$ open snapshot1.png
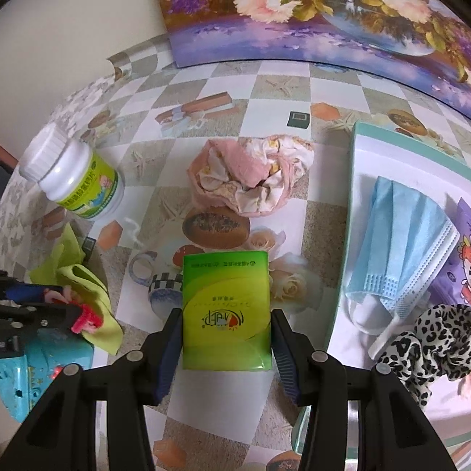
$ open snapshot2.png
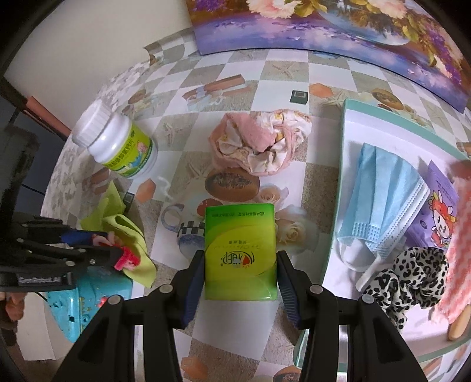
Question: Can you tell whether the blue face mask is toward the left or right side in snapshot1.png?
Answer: right

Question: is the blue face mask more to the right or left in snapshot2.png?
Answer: right

